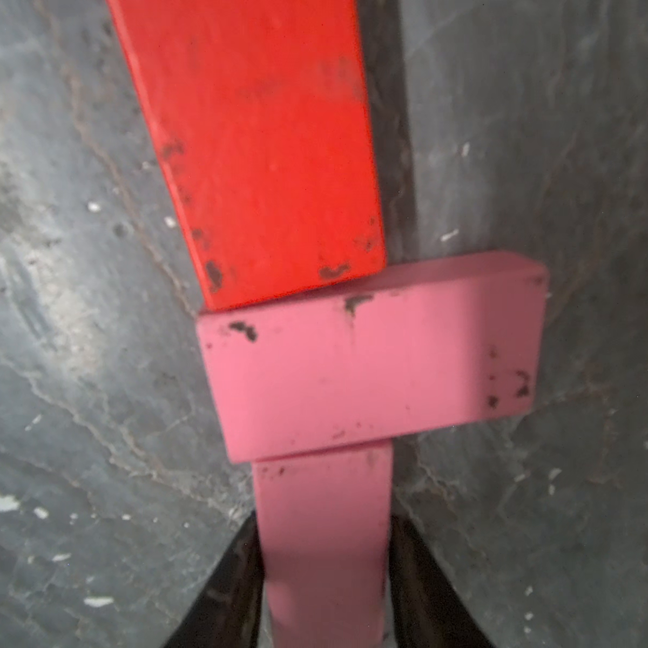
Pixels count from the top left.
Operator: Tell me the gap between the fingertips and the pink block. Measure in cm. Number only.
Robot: 1.7
